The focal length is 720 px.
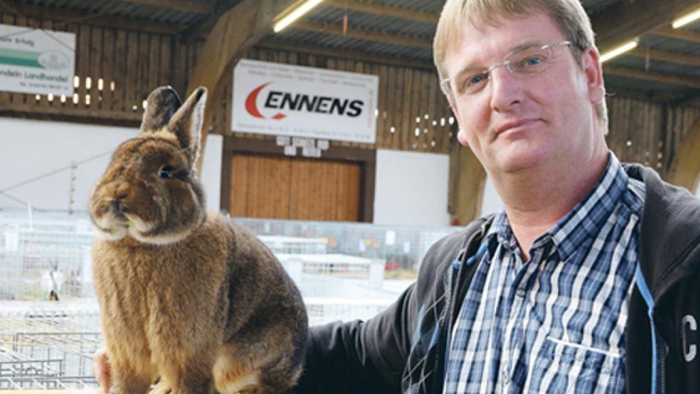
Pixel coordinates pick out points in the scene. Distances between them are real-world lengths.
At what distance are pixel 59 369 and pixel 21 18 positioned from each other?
8.76 m

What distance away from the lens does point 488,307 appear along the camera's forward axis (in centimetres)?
119

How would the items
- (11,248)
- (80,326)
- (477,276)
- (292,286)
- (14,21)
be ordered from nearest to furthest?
(292,286) < (477,276) < (80,326) < (11,248) < (14,21)

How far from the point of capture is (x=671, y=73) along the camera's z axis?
12.0m

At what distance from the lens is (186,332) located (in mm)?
798

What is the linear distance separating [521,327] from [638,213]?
0.81ft

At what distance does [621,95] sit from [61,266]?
12139mm

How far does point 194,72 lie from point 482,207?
503 cm

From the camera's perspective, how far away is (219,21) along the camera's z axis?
29.1 ft

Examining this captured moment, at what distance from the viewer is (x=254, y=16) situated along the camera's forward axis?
26.1 feet

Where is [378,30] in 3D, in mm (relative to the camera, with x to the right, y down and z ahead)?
(395, -2328, 10023)

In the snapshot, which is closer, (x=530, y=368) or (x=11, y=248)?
(x=530, y=368)

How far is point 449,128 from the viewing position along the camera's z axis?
11.9m

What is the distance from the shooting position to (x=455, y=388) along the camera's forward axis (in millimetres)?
1170

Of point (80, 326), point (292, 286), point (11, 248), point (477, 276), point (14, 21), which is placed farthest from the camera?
point (14, 21)

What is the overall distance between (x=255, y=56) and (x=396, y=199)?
3.14 metres

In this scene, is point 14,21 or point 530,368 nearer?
point 530,368

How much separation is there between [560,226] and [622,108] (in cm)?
1296

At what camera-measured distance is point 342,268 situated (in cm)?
346

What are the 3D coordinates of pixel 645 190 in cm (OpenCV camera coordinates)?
(43, -1, 105)

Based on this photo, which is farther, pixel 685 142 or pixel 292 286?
pixel 685 142

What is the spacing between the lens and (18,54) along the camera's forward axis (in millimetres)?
8926

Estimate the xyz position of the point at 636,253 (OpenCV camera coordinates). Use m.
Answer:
(0.42, 0.08, 1.04)
